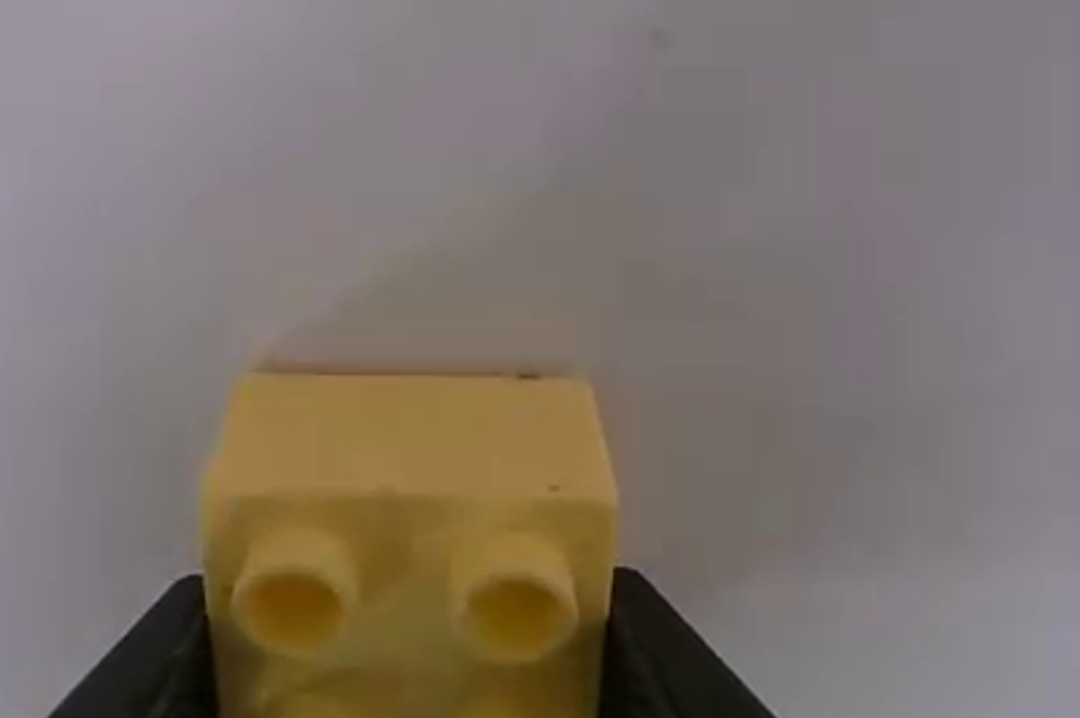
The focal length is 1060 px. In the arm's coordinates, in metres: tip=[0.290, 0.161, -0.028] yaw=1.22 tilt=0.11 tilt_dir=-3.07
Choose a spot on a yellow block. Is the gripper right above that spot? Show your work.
Yellow block: at (409, 624)
Going straight down, the gripper lands at: (413, 635)
Error right in the picture ≈ -0.001 m
Error up in the picture ≈ 0.010 m
Picture right, in the arm's axes = (cos(yaw), sin(yaw)) = (cos(1.22), sin(1.22)) = (0.344, 0.939)
Picture up, in the arm's axes = (-sin(yaw), cos(yaw)) = (-0.939, 0.344)
Move = error right · picture right + error up · picture up = -0.001 · (0.344, 0.939) + 0.010 · (-0.939, 0.344) = (-0.010, 0.003) m
Target = tip + move = (0.290, 0.161) + (-0.010, 0.003) = (0.280, 0.164) m
Distance to move = √((-0.010)² + 0.003²) = 0.010 m
Lined up (within 0.02 m)? 0.010 < 0.02, so yes
